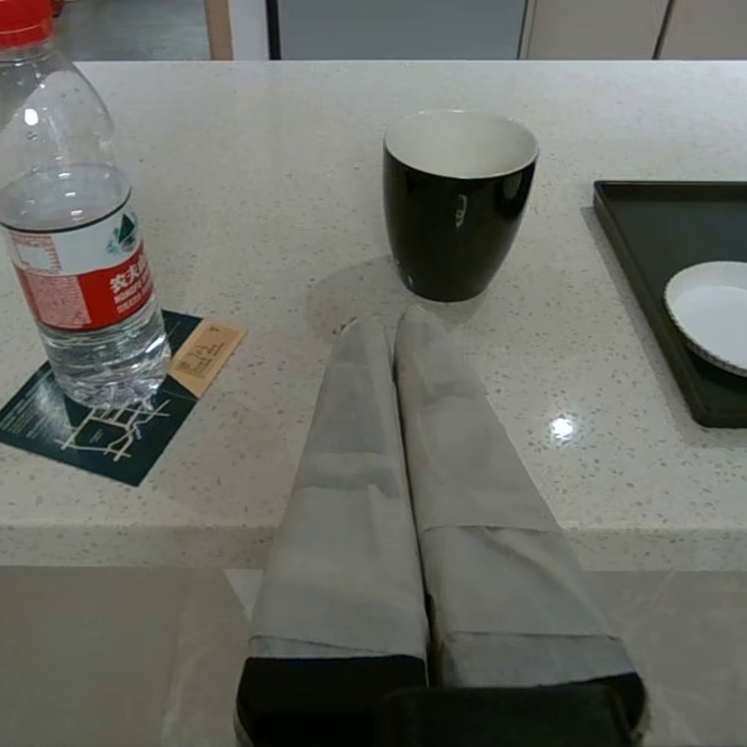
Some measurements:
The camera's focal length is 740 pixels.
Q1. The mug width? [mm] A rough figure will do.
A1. 80 millimetres

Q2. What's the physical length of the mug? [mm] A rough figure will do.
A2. 121 millimetres

